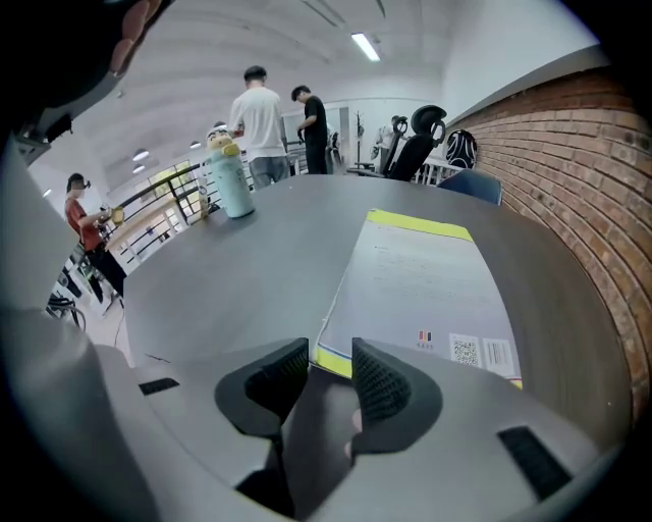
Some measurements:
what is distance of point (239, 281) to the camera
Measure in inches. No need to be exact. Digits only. 7
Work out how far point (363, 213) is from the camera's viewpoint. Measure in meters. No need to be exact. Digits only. 0.31
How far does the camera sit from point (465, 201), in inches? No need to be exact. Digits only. 15
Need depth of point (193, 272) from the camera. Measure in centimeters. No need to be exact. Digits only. 21
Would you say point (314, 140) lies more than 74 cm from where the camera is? yes
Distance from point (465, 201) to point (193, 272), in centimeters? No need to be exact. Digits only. 72
